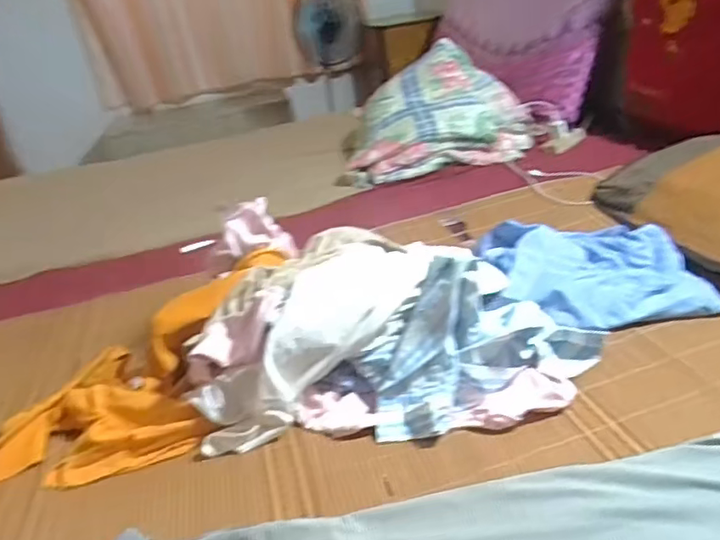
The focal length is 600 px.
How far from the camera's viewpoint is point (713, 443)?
60.8 cm

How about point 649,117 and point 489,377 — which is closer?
point 489,377

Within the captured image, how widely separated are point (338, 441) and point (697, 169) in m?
0.83

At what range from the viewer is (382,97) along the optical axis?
5.851 ft

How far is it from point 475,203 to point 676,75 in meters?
0.56

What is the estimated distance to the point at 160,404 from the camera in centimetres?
80.0

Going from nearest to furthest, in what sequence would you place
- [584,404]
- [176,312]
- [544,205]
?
[584,404] → [176,312] → [544,205]

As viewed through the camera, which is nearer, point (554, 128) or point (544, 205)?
point (544, 205)

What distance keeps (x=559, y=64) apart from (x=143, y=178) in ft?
3.90

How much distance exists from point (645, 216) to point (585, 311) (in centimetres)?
32.5

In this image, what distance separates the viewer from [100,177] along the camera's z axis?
160.0cm

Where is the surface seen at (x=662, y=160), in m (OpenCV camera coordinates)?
(0.618, -0.225, 1.184)

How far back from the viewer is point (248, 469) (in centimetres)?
71.7

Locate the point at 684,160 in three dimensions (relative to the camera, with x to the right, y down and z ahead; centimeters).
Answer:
(63.5, -21.5, 113.0)

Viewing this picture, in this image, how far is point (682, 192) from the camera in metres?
1.04

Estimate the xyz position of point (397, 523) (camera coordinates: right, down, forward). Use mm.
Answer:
(38, 253, 596)

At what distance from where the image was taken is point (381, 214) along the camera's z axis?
1508mm

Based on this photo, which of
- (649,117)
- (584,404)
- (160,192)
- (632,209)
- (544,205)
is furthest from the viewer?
(160,192)

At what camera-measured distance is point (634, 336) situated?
2.671ft

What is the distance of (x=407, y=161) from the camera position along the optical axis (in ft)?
5.01

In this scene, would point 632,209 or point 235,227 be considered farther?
point 632,209

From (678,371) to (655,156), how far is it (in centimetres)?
62.5

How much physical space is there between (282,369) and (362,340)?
0.11m
